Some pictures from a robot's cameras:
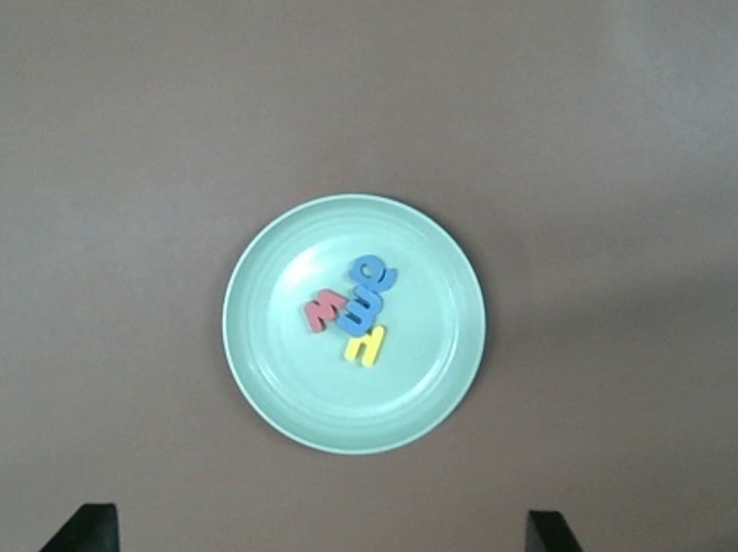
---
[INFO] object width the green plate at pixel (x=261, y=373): 7.9 inches
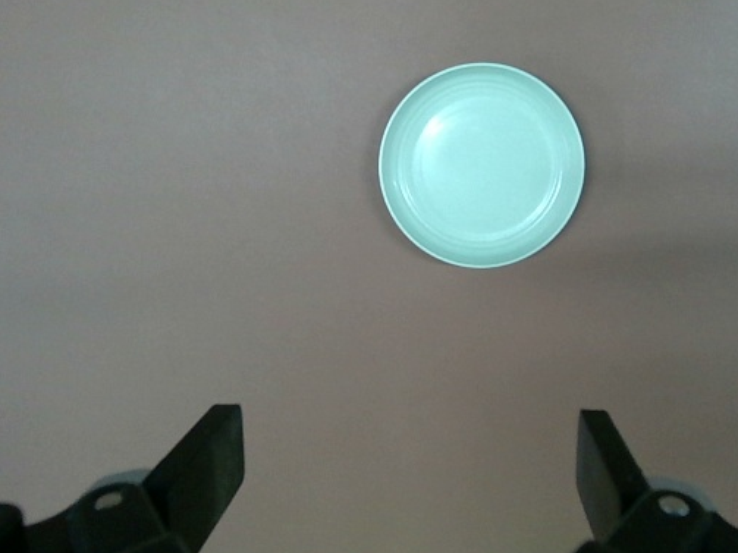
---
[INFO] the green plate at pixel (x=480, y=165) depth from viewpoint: 22.6 inches
